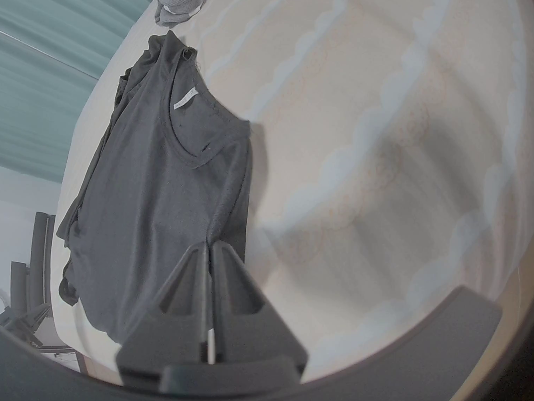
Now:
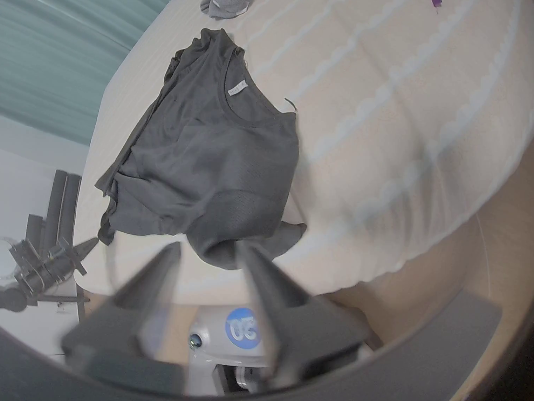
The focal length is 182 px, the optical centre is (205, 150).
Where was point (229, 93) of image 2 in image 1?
[175, 107]
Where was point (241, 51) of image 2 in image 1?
[193, 51]
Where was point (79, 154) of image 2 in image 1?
[54, 194]
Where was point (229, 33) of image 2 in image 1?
[180, 35]
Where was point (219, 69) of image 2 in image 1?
[164, 79]
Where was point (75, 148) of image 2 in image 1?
[51, 188]
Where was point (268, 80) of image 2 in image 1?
[228, 78]
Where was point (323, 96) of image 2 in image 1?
[317, 84]
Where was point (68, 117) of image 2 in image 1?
[44, 154]
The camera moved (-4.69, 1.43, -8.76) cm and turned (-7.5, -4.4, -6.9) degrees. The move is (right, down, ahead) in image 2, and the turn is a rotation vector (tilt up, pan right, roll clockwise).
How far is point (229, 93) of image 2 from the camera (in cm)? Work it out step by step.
Match in image 1: (175, 107)
Lens distortion: small
With the camera's turn undone = (175, 107) rotated by (7.5, 4.4, 6.9) degrees = (195, 79)
Shift in x = 195 - 229 = -34 px
Pixels from centre = 195 - 205 = -10 px
Depth = (focal length · move right - pixels from centre · move ahead) / shift = (182 · (-4.69) - (-10) · (-8.76)) / (-34) = (-853.58 - 87.6) / (-34) = -941.18 / (-34) = 27.7 cm
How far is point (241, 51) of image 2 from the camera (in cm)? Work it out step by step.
Match in image 1: (193, 51)
Lens distortion: too large to triangulate
Estimated depth ≈ 29.7 cm
